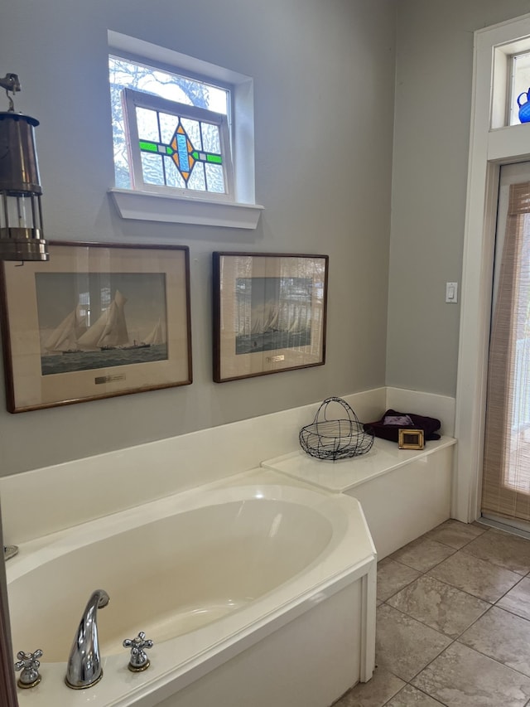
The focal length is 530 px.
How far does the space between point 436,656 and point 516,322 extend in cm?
170

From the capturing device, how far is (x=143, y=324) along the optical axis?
82.0 inches

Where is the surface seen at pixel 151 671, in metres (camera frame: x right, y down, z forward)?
(-0.27, 0.75, 1.25)

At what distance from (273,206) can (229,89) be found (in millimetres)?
555

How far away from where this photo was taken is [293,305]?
2650mm

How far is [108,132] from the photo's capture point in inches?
75.4

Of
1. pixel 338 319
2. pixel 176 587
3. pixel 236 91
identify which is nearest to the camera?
pixel 176 587

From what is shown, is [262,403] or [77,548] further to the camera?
[262,403]

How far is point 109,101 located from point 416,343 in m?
2.09

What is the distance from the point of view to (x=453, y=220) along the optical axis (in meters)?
2.91

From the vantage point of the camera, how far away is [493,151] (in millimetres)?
2693

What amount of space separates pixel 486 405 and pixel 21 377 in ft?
7.87

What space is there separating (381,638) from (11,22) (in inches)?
98.6

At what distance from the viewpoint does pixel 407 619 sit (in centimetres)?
215

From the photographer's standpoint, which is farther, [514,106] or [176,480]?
[514,106]

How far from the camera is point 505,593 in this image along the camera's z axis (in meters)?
2.34

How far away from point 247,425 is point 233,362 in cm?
32

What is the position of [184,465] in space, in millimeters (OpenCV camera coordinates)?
(-346, 479, 2262)

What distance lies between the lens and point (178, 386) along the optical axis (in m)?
2.23

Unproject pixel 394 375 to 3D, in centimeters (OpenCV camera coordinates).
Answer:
(80, 14, 326)

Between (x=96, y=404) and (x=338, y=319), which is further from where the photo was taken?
(x=338, y=319)

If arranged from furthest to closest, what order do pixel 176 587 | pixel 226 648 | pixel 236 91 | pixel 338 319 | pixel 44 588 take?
pixel 338 319 → pixel 236 91 → pixel 176 587 → pixel 44 588 → pixel 226 648

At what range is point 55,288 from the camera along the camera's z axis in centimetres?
183
